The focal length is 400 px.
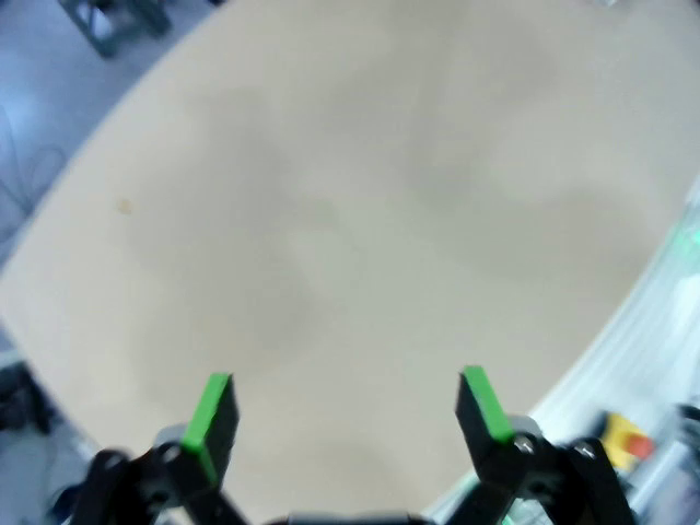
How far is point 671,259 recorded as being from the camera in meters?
0.548

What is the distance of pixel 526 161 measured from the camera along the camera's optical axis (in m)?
0.398

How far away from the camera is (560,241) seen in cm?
40.3

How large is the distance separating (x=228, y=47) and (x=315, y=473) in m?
0.488

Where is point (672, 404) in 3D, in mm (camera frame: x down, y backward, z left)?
(264, -559, -633)

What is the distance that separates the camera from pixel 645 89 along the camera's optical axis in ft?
1.303

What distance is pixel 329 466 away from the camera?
1.326 feet

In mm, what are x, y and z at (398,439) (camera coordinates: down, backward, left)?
(185, -406, -55)

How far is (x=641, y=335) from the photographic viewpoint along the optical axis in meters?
0.551

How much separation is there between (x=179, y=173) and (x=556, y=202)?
1.361 ft

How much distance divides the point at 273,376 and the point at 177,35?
4.676 feet

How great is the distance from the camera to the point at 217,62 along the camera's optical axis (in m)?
0.386

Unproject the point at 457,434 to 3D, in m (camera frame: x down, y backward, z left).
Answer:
(0.185, -0.407, -0.122)

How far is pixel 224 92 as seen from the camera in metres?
0.388

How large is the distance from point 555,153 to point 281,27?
0.341m

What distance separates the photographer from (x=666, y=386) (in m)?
0.557

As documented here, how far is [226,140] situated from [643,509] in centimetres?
90.7

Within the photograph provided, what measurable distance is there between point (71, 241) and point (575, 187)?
1.948 ft
